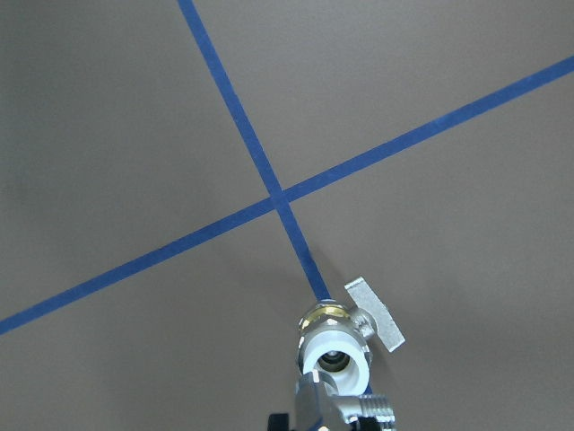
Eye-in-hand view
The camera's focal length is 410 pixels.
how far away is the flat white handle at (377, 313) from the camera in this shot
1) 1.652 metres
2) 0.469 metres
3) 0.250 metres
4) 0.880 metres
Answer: 3) 0.250 metres
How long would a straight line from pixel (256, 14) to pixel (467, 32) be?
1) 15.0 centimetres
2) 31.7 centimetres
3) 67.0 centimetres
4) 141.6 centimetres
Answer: 1) 15.0 centimetres
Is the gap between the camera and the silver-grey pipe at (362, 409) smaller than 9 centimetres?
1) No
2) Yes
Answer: 1) No
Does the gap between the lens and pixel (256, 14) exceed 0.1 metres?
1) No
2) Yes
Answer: 2) Yes
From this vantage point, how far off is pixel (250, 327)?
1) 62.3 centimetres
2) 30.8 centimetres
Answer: 2) 30.8 centimetres
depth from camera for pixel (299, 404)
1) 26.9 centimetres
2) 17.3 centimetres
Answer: 2) 17.3 centimetres
